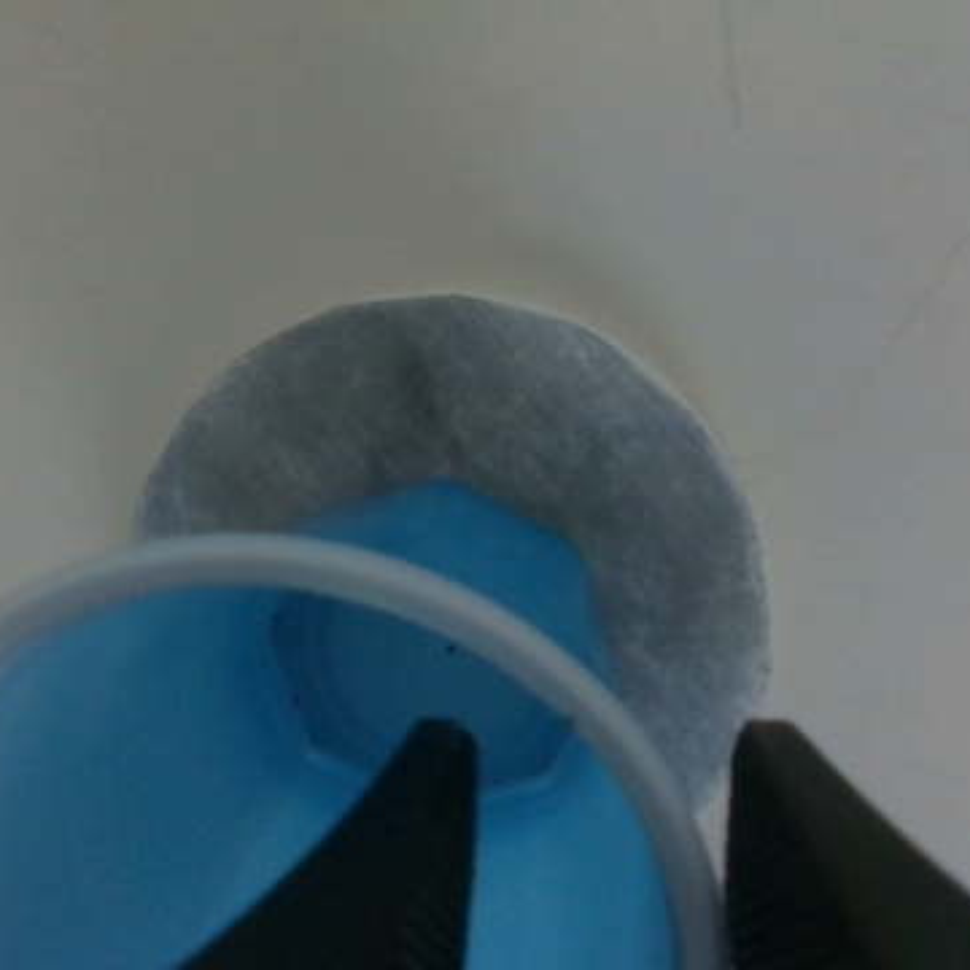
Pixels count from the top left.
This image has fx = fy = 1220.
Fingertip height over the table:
64 millimeters.
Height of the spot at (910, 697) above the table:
0 millimeters.
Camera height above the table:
174 millimeters.
